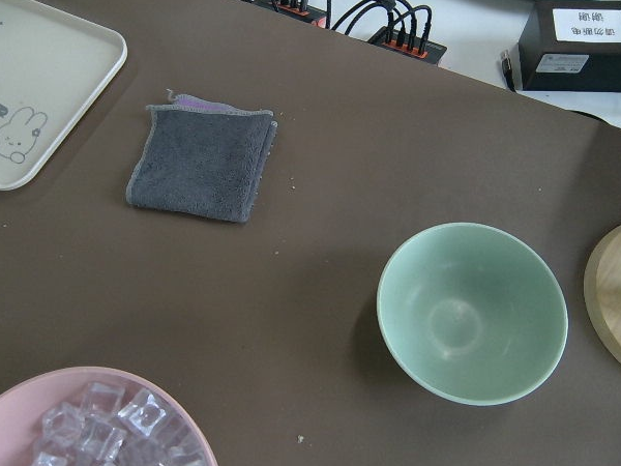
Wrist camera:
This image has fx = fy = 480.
the camera and point (266, 193) less than 900 mm apart? Write 1 for yes and 0 for no.
Answer: 1
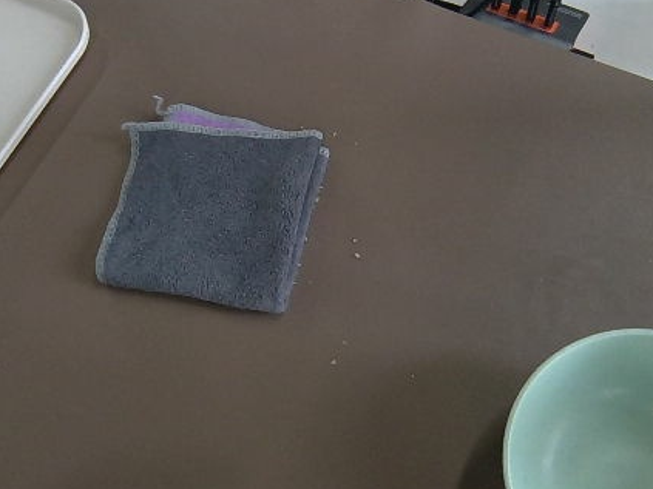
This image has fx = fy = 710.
the camera and point (68, 47) less than 300 mm apart? Write 1 for yes and 0 for no.
Answer: 0
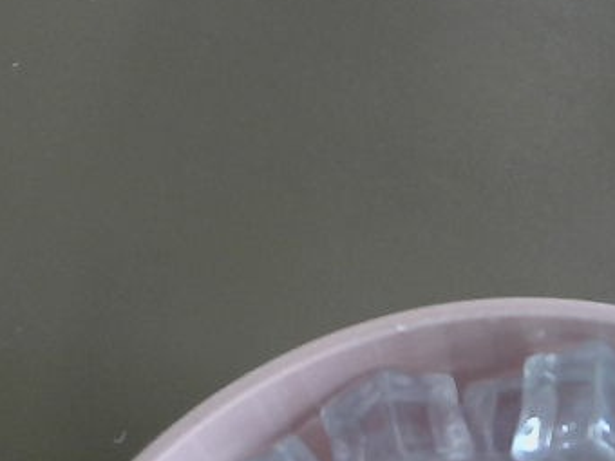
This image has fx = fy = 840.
the camera and point (561, 366) less than 100 mm apart? Write 1 for yes and 0 for no.
Answer: 0
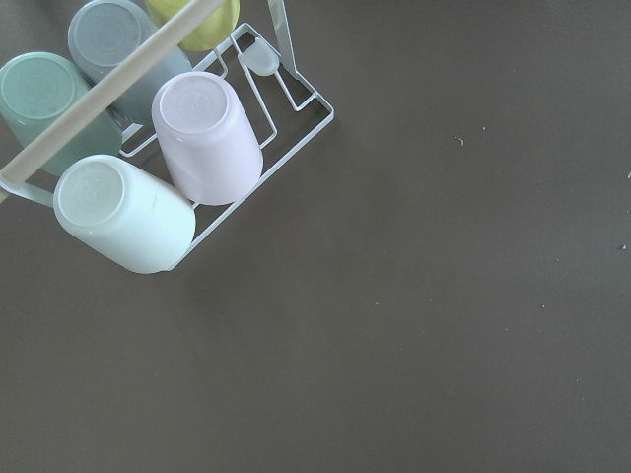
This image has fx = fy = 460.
the camera and point (74, 152) less than 600 mm apart? Write 1 for yes and 0 for no.
Answer: 1
